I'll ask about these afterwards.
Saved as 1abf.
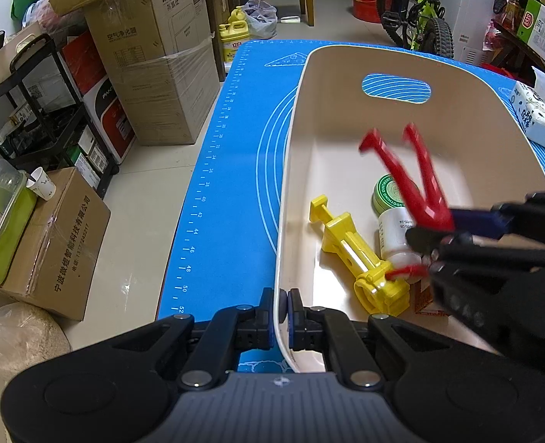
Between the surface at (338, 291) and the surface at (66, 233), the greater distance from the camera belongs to the surface at (66, 233).
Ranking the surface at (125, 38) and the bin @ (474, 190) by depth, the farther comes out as the surface at (125, 38).
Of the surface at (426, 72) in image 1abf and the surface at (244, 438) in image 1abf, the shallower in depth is the surface at (244, 438) in image 1abf.
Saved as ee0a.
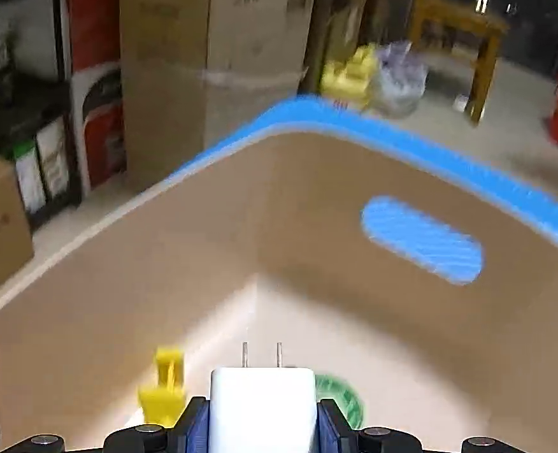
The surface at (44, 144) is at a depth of 96 cm.
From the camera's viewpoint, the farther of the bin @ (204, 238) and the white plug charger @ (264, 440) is the bin.
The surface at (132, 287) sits 22 cm from the camera.
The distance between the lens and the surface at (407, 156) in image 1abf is 32 cm.
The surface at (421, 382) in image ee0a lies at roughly 29 cm from the camera.
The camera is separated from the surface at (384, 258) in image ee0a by 30 cm.
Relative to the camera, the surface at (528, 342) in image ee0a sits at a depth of 24 cm.
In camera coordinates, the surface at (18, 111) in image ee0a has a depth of 85 cm.
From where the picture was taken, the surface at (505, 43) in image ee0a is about 273 cm away.
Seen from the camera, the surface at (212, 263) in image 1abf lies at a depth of 26 cm.
